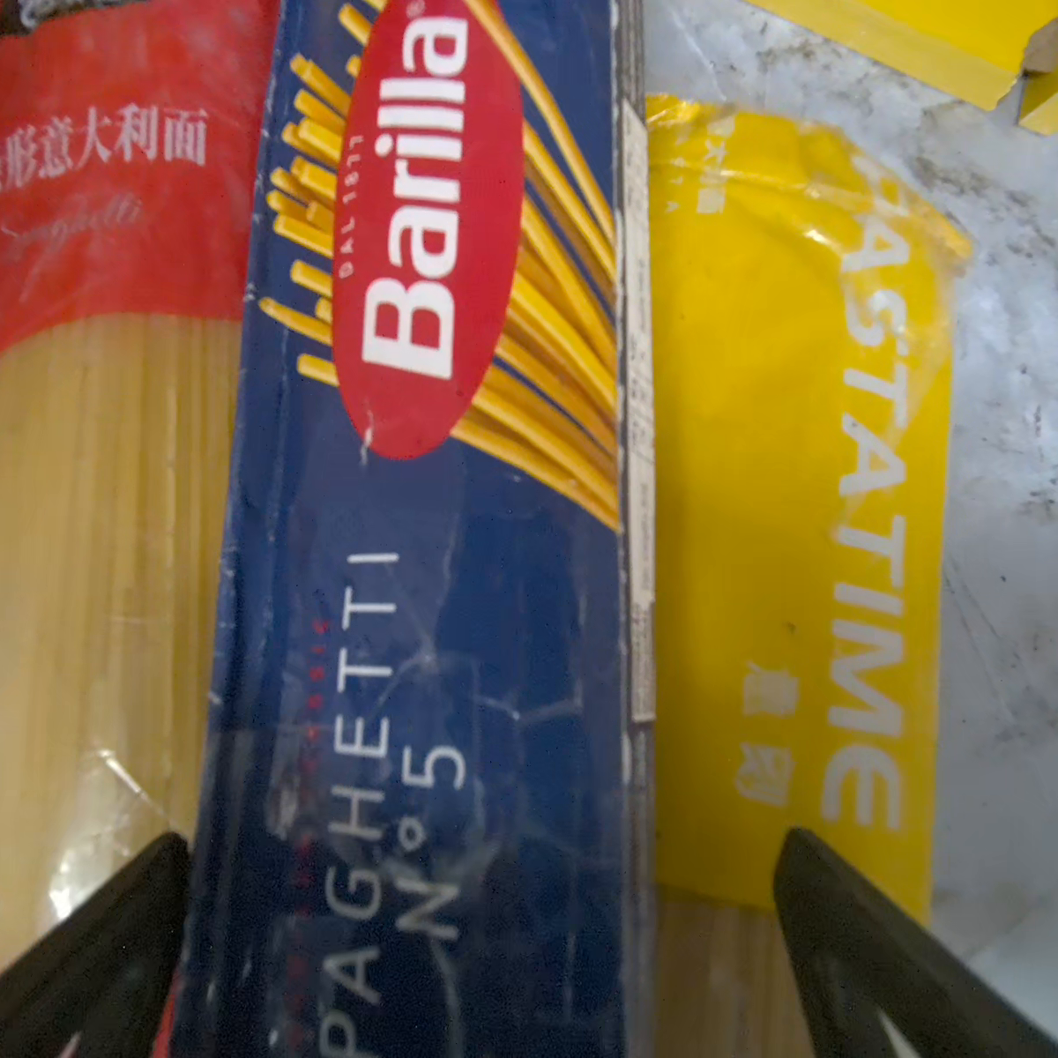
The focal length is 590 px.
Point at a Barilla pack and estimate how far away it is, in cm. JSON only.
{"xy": [431, 549], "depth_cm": 8.2}
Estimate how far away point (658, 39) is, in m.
0.183
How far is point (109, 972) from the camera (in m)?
0.073
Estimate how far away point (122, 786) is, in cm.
10.3
